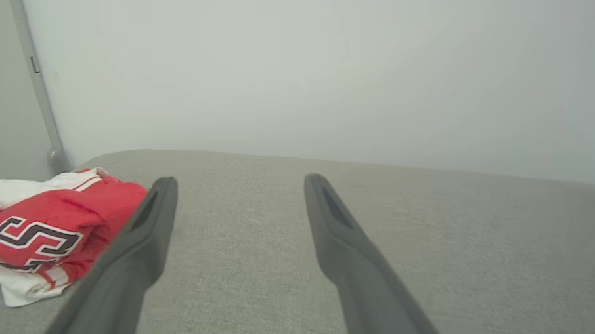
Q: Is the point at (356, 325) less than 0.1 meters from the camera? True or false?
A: True
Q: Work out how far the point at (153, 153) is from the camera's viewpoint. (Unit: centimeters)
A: The camera is 51.5 centimeters from the point at (153, 153).
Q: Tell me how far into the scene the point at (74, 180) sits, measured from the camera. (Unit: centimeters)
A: Looks like 32.0 centimeters.
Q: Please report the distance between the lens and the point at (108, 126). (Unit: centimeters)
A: 71.1 centimeters.
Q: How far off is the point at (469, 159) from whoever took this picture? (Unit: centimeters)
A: Its depth is about 69.9 centimeters.
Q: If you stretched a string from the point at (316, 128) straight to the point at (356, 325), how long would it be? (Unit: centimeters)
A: It's about 62.9 centimeters.
